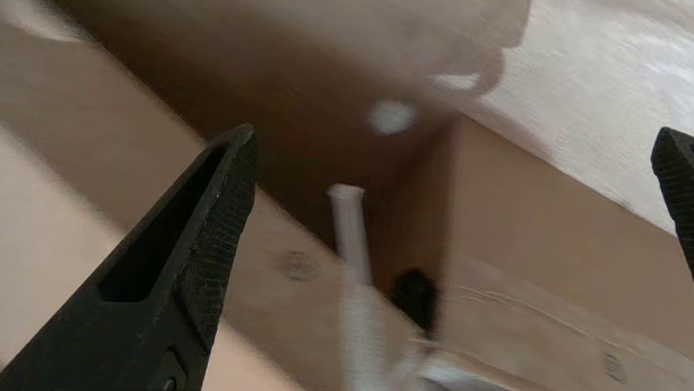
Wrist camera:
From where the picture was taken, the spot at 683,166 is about 11 centimeters away.
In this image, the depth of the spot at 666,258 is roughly 27 centimeters.
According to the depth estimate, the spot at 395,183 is 32 centimeters from the camera.
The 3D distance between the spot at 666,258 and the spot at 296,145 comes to 23 centimeters.
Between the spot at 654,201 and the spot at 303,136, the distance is 21 centimeters.
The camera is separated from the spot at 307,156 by 33 centimeters.
